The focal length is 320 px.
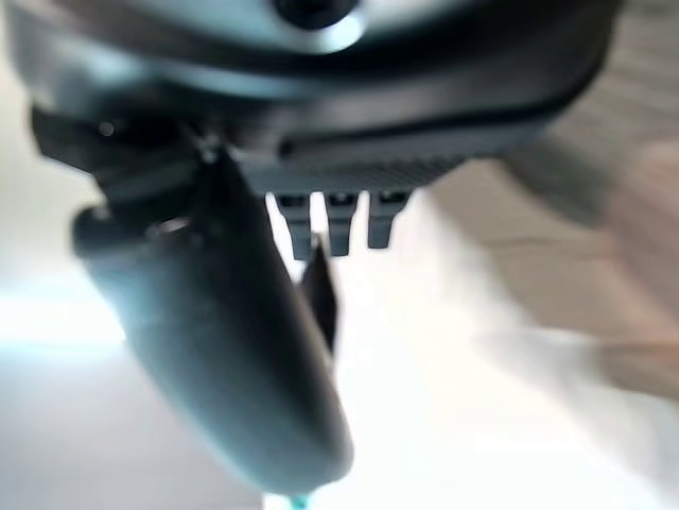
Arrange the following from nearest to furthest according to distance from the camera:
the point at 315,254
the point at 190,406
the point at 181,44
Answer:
the point at 181,44
the point at 190,406
the point at 315,254

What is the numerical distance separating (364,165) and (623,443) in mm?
294

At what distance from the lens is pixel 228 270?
0.06m

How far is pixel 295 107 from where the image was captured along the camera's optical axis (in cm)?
5.1

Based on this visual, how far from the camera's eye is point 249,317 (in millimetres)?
61

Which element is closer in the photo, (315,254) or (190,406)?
(190,406)

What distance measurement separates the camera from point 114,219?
0.172 ft

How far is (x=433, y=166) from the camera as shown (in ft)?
0.23

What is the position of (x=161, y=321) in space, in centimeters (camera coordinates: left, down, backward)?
(3.2, 1.0, -5.7)

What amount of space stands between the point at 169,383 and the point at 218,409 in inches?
0.47

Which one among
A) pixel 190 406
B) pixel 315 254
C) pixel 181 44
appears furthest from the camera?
pixel 315 254

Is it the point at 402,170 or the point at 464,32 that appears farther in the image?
the point at 402,170

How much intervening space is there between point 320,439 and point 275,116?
7.4 cm

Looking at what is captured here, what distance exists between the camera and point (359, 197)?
121mm

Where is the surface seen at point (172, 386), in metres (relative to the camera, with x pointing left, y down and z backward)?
(0.033, 0.024, -0.064)

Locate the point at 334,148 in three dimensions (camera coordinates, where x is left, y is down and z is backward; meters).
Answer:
(0.001, -0.021, -0.058)

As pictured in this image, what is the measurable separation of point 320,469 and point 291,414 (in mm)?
23

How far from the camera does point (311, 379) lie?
0.243 ft

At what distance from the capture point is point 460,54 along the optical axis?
47 mm

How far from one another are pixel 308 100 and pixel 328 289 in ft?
0.25

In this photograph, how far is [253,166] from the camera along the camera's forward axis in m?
0.07

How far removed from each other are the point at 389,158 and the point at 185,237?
40mm

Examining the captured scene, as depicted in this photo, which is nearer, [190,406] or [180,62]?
[180,62]
